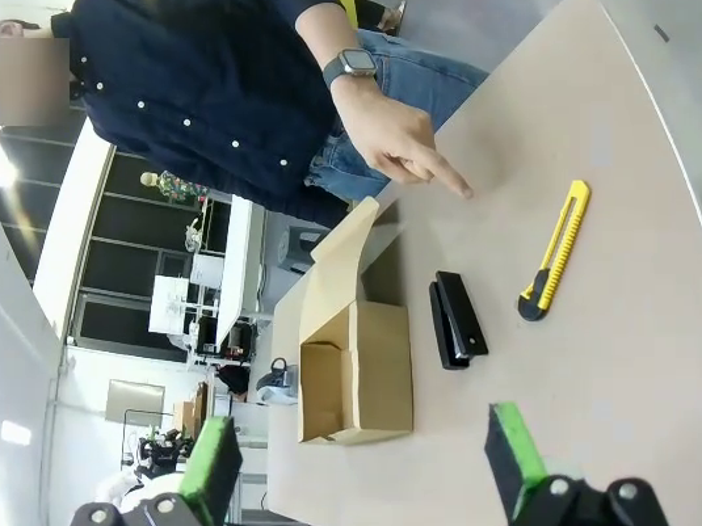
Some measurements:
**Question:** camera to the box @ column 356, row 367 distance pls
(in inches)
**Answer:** 25 in.

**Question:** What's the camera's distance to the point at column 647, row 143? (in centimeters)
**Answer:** 35 cm.

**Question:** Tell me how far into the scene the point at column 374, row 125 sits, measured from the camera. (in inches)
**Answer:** 19 in.

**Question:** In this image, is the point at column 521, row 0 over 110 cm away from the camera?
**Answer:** Yep.

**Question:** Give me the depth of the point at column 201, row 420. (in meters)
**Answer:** 2.40 m.

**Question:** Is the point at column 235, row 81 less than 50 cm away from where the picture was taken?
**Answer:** Nope.

